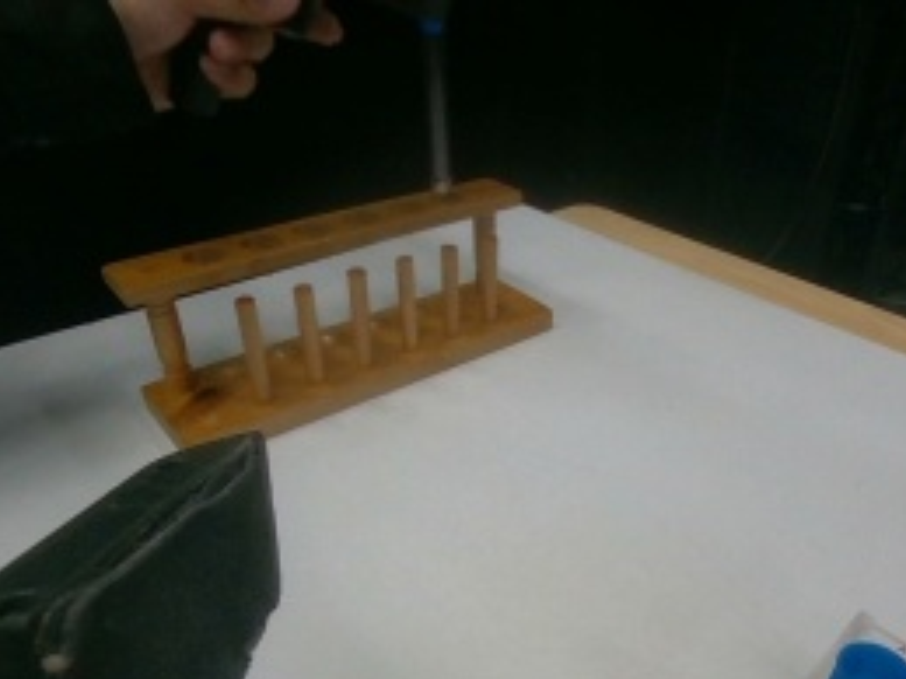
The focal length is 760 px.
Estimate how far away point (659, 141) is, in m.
1.523
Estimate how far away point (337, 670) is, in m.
0.283
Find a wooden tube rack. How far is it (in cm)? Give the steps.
Location: (295, 379)
Edges: (160, 355), (497, 277)
Size in the image = sqrt((497 - 160)^2 + (355 - 277)^2) = 346 px
Real size ≈ 20.0 cm
Depth = focal length * real size / size in the image = 760 * 20.0 / 346 = 43.9 cm
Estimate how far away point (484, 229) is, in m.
0.482
